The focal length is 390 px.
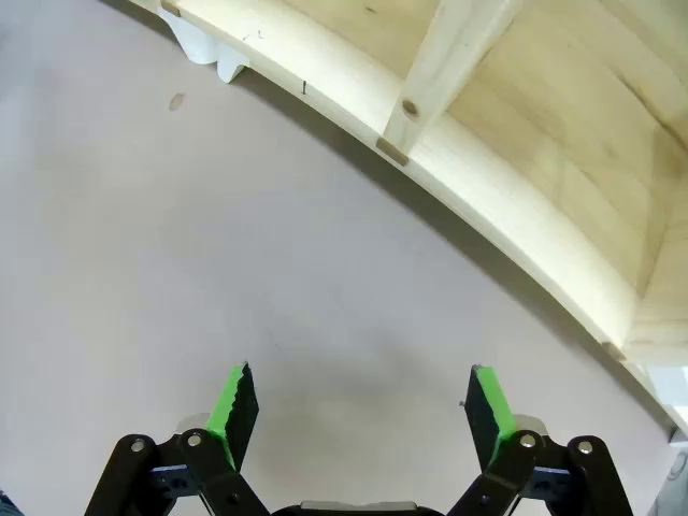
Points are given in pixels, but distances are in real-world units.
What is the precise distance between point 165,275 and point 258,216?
0.076 meters

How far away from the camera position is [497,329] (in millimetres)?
267

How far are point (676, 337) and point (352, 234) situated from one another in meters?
0.221

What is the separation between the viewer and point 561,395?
0.869 feet

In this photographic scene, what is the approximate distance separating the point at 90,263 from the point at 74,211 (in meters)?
0.046

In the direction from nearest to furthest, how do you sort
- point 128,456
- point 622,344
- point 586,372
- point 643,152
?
point 128,456, point 622,344, point 643,152, point 586,372

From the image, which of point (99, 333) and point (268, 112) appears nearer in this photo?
point (99, 333)

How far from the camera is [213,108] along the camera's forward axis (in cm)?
26.8

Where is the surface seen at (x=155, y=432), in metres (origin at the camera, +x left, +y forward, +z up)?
(0.130, 0.229, -0.114)

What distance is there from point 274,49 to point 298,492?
11.25 inches

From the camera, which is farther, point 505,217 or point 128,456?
point 505,217

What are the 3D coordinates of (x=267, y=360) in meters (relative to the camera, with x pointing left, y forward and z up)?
(0.051, 0.246, -0.061)

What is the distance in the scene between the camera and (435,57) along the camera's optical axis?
133 millimetres

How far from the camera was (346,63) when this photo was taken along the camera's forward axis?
21.0cm

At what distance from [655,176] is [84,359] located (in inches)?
17.53

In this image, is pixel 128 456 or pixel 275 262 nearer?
pixel 128 456

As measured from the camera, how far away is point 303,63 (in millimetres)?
207

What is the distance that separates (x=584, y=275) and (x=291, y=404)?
0.203 metres

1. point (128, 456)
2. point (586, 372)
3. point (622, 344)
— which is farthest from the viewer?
point (586, 372)

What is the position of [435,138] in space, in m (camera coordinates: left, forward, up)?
(-0.051, 0.205, 0.071)

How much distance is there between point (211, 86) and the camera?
271mm

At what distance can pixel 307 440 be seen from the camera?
241mm

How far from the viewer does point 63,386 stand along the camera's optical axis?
22.4cm
